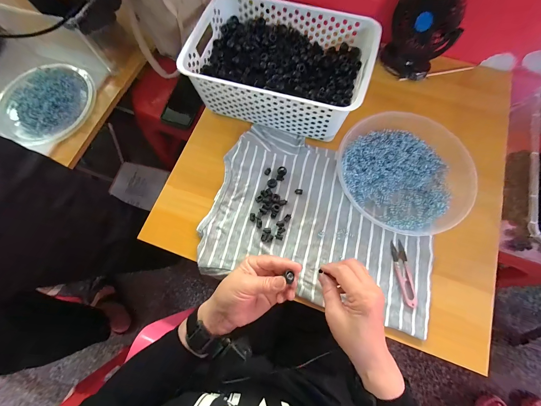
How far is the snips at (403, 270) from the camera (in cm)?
37.6
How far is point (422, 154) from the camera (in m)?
0.391
